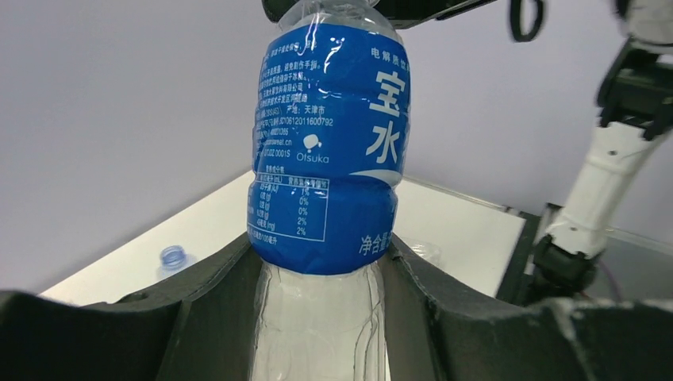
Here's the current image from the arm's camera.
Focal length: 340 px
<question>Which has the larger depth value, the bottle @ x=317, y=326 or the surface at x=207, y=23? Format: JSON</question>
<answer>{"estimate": "surface at x=207, y=23"}</answer>
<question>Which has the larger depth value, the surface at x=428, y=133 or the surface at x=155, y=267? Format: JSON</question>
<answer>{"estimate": "surface at x=428, y=133"}</answer>
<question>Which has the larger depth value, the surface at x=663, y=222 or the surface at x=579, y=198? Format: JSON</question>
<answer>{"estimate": "surface at x=663, y=222"}</answer>
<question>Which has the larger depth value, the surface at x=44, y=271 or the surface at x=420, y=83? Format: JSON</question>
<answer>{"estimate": "surface at x=420, y=83"}</answer>
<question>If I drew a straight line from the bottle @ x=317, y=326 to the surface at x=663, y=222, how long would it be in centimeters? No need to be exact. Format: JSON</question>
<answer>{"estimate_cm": 89}</answer>
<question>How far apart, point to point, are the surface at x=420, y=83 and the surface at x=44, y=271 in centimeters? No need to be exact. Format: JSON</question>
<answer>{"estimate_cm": 90}</answer>
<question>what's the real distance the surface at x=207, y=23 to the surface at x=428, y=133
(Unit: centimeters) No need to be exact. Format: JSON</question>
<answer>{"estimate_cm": 59}</answer>
